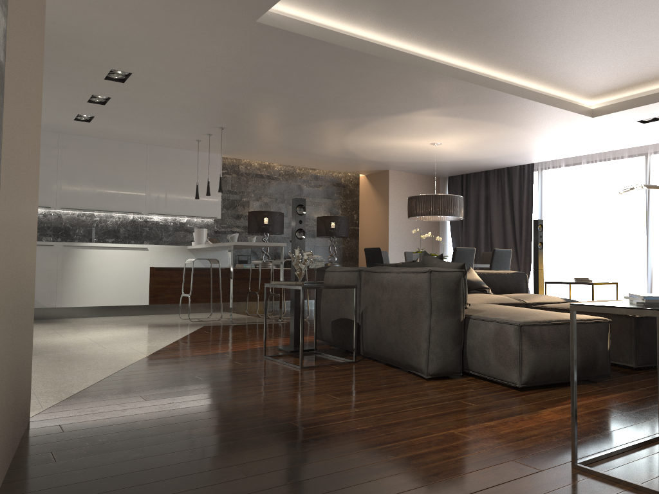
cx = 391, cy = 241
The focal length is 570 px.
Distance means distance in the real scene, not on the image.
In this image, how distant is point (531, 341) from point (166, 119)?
5613 mm

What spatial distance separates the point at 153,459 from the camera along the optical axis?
1995 mm

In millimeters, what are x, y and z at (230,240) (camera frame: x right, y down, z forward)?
(-2085, -6, 7298)

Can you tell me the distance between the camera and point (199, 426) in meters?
2.42

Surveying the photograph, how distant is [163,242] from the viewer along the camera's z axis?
880 centimetres

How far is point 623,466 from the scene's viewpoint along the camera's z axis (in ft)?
6.46

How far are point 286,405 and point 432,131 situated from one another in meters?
5.29

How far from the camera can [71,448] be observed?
211cm

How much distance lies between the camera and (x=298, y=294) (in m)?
4.71

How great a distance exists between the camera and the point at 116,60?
4985 millimetres

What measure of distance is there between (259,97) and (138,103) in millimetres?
1439

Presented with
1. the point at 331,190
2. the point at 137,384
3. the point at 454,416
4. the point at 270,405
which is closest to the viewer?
the point at 454,416

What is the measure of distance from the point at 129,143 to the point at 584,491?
8174 millimetres

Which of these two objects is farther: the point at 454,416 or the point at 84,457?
the point at 454,416

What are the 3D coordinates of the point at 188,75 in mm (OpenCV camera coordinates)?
(-1923, -1574, 5371)

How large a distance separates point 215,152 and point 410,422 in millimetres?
7377

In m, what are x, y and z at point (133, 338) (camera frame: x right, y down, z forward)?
(-2.47, 0.93, 5.42)

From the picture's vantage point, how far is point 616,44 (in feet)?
16.5

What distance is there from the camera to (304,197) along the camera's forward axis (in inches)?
407

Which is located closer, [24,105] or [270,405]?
[24,105]

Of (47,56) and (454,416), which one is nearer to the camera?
(454,416)

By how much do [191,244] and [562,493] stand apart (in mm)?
8262

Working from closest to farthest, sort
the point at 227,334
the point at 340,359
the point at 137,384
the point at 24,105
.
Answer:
the point at 24,105 → the point at 137,384 → the point at 340,359 → the point at 227,334
